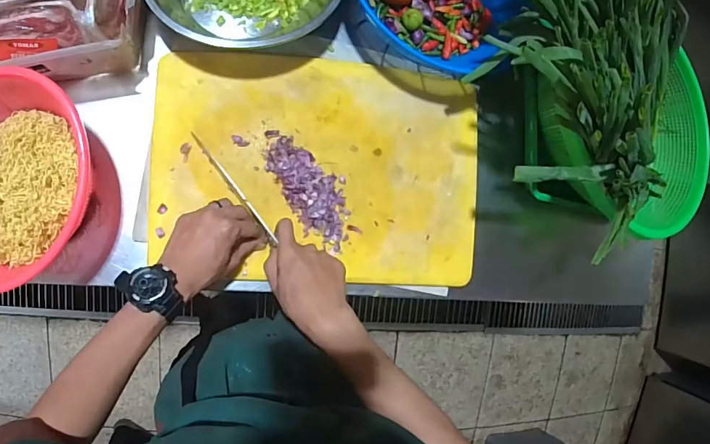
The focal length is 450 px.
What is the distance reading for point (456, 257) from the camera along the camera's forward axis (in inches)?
24.64

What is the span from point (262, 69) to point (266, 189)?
162mm

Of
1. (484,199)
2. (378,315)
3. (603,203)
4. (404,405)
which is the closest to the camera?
(404,405)

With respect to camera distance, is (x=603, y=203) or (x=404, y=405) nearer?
(x=404, y=405)

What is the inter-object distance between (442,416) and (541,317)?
54.59 inches

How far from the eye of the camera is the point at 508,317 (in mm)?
1573

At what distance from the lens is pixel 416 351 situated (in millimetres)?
1488

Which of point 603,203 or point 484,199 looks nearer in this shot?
point 603,203

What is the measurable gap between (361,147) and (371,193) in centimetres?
6.3

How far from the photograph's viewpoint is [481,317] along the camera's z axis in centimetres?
154.9

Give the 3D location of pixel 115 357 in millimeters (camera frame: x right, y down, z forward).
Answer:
(-221, 123, 357)

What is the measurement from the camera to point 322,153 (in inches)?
22.62

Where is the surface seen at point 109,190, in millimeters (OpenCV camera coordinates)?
(-313, -49, 514)

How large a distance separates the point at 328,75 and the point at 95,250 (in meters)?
0.383

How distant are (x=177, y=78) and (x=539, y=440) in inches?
69.68

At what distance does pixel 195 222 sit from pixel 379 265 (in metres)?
0.249

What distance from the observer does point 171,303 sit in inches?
16.22

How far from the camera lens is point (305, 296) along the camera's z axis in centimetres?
46.9

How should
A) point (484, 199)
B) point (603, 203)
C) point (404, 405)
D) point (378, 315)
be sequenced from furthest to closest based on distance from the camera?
point (378, 315) → point (484, 199) → point (603, 203) → point (404, 405)

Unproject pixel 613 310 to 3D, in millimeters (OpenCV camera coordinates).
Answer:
(1190, 342, 1754)

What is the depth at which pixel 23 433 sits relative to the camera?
10.09 inches

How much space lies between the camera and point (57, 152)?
45.4cm
